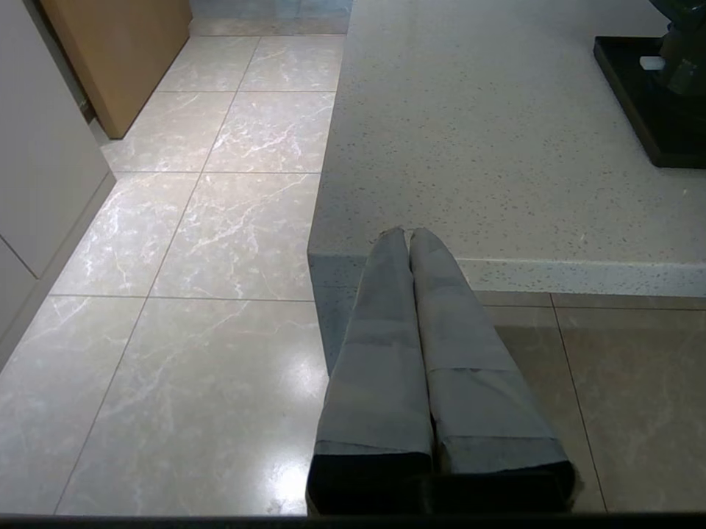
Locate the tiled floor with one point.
(189, 220)
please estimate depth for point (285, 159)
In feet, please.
6
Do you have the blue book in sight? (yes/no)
No.
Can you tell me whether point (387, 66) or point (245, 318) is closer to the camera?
point (387, 66)
